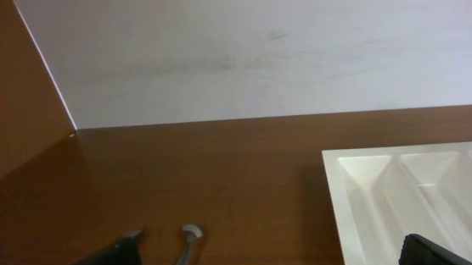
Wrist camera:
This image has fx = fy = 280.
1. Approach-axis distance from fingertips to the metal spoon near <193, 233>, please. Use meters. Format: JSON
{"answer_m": 0.185}
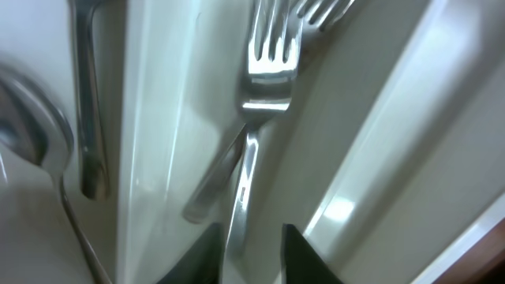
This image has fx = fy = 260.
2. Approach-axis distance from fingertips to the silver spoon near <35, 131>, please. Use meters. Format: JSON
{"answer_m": 0.059}
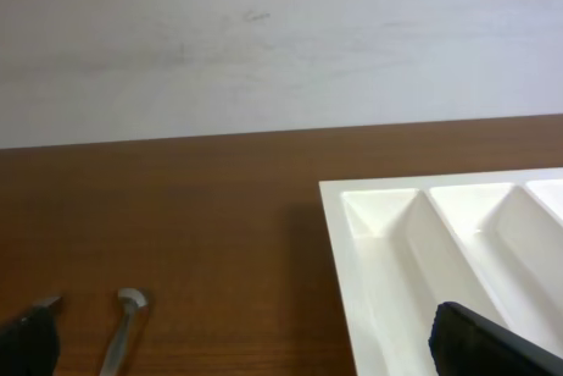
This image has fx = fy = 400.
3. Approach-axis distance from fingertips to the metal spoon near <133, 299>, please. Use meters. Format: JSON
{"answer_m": 0.187}
